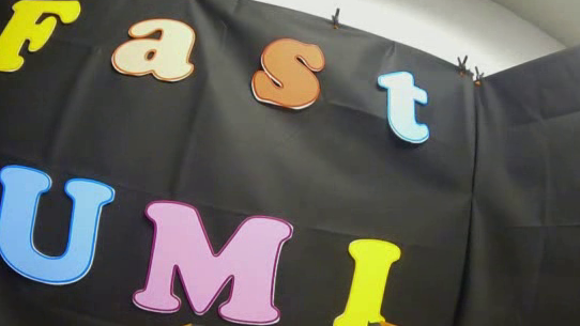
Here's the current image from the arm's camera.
Quick one: depth of point x=538, y=226? Report lengths in inches. Approx. 33.1 in
From where this photo was taken, how far away is point x=368, y=219? Report lengths in inches. Approx. 37.7 in
How far into the scene is point x=227, y=137, counting from the camera? Report lengths in inches. Approx. 36.4 in
Which sits in front relative to the camera, point x=523, y=149 or point x=112, y=93? Point x=112, y=93
Estimate the distance between the camera and point x=464, y=234. Report lengths in inches. Approx. 40.9 in
what is distance of point x=153, y=49 to the camera
Report lengths in inches. Approx. 37.3 in
I'd like to know the distance between point x=153, y=49 and point x=538, y=226. Report lengths in inches. Approx. 51.2 in
